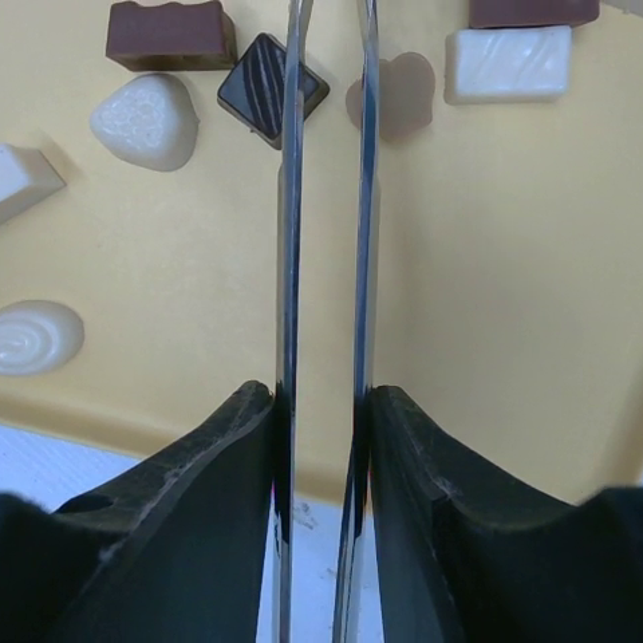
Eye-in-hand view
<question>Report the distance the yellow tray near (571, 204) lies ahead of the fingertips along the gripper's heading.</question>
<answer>approx. 0.071 m</answer>
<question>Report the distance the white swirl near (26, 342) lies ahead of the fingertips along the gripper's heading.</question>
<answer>approx. 0.042 m</answer>
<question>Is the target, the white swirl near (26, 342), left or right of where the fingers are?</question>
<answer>left</answer>
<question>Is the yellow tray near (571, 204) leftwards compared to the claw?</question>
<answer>no</answer>
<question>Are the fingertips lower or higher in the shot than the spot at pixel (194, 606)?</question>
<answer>higher</answer>
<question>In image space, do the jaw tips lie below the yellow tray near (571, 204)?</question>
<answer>yes</answer>
